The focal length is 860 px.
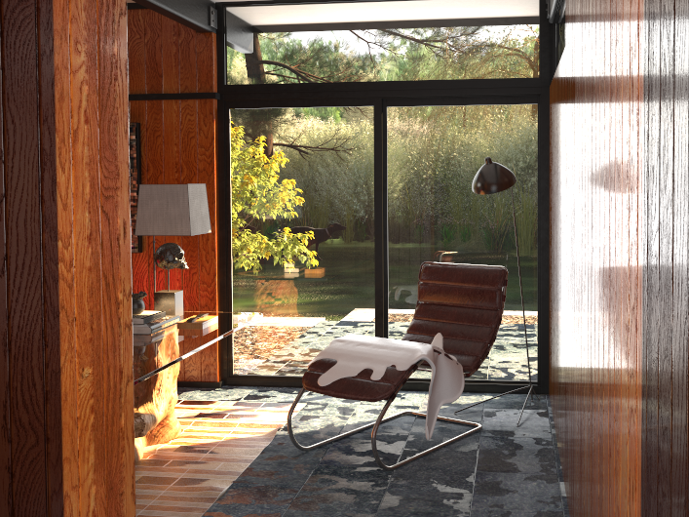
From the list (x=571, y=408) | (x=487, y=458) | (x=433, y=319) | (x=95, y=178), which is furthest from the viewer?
(x=433, y=319)

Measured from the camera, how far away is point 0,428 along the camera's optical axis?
1556mm

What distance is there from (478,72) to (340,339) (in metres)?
2.04

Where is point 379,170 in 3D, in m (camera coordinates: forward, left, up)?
(5.64, -0.23, 0.58)

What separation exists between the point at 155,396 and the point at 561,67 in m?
2.60

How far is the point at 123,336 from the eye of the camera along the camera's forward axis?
203cm

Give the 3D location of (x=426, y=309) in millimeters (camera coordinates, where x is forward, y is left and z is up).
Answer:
(5167, -490, -305)

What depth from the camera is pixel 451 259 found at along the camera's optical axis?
18.5 feet

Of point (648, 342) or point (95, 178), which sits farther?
point (95, 178)

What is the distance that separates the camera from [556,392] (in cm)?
455

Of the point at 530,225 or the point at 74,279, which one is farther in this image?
the point at 530,225

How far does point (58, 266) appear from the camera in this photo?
1.74m

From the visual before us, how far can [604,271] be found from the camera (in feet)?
7.07

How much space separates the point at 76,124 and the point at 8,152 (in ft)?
0.83

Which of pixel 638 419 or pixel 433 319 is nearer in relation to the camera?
pixel 638 419

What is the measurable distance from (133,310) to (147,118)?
1.85m

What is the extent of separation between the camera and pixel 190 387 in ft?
19.4

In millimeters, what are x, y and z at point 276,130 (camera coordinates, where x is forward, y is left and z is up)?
(5759, 454, 855)

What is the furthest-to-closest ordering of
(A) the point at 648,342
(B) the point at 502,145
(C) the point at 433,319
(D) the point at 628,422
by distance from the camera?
(B) the point at 502,145 → (C) the point at 433,319 → (D) the point at 628,422 → (A) the point at 648,342

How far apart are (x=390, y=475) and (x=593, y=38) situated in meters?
2.40

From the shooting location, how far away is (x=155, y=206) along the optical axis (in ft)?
15.3

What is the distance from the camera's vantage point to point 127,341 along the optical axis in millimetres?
2047

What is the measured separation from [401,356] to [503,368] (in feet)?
5.22
